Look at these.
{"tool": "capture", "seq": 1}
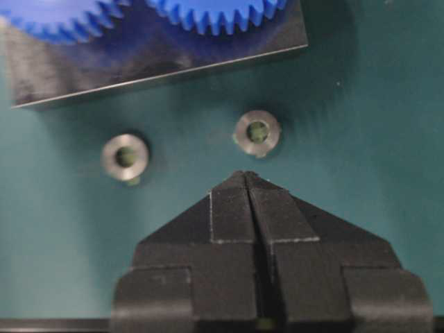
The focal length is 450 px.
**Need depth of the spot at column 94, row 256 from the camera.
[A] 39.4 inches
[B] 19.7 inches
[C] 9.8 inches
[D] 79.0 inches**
[C]

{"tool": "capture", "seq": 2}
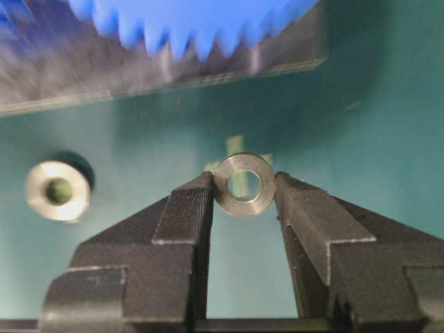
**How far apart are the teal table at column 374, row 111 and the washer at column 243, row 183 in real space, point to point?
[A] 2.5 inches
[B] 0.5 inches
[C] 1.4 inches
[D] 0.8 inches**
[A]

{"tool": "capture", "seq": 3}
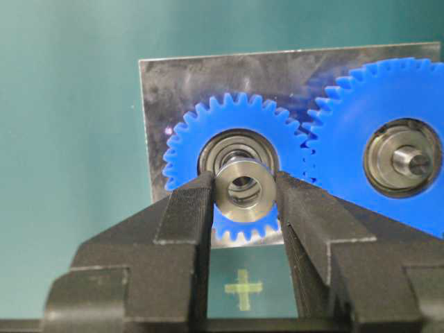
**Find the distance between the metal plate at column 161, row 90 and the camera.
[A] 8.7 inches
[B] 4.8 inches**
[A]

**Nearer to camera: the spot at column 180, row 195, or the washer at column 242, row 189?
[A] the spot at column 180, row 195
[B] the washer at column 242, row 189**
[A]

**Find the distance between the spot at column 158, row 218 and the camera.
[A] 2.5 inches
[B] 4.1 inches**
[B]

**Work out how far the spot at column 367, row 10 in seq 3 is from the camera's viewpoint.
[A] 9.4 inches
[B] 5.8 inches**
[A]

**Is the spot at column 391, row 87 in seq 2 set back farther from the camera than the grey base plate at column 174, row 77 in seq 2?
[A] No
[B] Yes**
[B]

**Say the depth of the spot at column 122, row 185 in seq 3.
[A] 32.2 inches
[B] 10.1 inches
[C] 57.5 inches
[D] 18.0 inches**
[B]

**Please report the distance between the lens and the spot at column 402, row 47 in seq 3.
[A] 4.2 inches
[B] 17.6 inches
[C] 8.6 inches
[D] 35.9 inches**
[C]

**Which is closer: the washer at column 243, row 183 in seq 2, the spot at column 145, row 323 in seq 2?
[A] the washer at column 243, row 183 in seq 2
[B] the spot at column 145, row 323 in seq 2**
[B]

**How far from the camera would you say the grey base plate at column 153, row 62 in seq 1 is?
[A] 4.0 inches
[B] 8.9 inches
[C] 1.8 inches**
[B]

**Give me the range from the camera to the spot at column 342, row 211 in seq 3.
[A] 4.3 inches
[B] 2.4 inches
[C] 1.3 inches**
[A]

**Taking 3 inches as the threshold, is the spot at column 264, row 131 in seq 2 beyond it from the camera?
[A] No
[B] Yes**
[B]

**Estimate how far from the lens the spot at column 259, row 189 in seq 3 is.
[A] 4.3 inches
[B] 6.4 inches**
[B]

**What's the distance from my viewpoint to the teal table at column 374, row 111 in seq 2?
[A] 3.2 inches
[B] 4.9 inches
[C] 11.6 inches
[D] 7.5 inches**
[D]

